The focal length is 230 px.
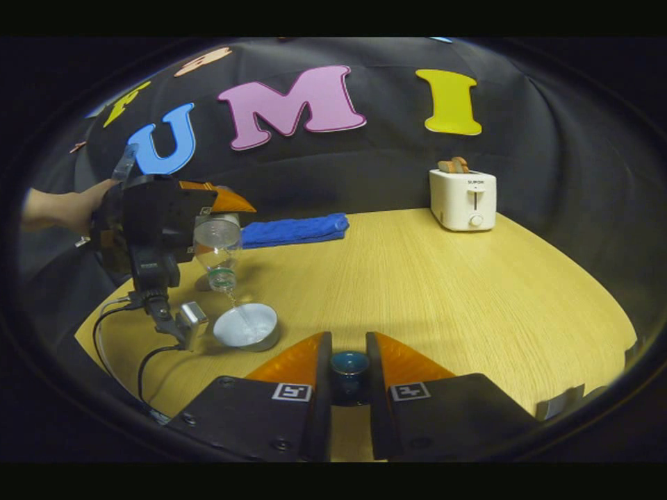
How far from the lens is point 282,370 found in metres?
0.088

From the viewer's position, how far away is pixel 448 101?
423mm

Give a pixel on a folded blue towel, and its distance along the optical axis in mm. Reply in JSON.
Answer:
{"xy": [294, 228], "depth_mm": 597}

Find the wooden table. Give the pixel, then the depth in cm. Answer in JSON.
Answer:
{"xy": [457, 298], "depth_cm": 26.0}

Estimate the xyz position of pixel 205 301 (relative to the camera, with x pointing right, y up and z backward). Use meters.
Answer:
(-0.252, -0.112, -0.372)

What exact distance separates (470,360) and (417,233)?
36.7 cm

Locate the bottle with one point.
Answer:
[217, 253]

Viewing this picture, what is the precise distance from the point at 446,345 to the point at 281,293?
0.266 meters

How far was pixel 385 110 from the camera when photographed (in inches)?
18.69

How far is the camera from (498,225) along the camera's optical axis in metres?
0.449

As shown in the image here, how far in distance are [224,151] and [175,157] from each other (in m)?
0.193

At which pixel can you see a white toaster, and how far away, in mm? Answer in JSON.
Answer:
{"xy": [464, 200], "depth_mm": 404}

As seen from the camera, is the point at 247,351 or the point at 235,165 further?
the point at 235,165

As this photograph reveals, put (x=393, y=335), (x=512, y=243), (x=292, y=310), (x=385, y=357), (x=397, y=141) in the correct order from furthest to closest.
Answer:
(x=397, y=141) > (x=512, y=243) > (x=292, y=310) > (x=393, y=335) > (x=385, y=357)

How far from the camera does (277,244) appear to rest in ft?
1.844

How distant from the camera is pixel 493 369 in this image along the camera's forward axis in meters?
0.144

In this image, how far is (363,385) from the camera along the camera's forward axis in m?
0.091

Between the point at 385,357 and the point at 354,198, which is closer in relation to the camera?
the point at 385,357

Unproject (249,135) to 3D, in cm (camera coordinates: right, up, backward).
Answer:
(-24.3, 36.9, -51.8)

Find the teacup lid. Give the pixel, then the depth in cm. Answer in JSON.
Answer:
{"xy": [349, 367], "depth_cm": 9.9}

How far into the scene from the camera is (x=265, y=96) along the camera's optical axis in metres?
0.451

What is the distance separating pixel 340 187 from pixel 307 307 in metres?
0.441
